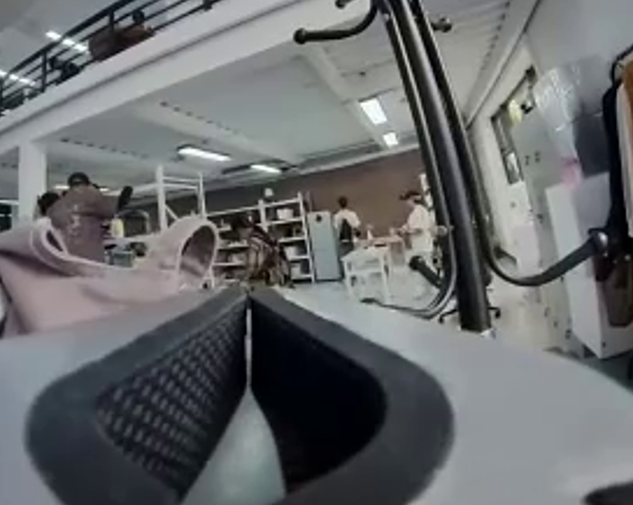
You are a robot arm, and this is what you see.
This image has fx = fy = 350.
When you look at this photo, can you tell me which of the two, the rack seen at (x=408, y=66) or the spot at (x=275, y=252), is positioned farther away from the camera that took it?
Answer:
the spot at (x=275, y=252)
So how far away from us is the spot at (x=387, y=164) in this picture?
Answer:
around 6.14 m
Estimate the distance that separates the rack seen at (x=408, y=66) and the spot at (x=275, y=252).
Answer:
around 3.17 m
For this image, determine the depth of the spot at (x=264, y=57).
Answer:
around 2.27 m
quick q: the spot at (x=196, y=108) farther from cam than the spot at (x=275, y=29)?
Answer:
yep
What's the range from the camera to the spot at (x=345, y=82)?
Answer:
around 3.44 m
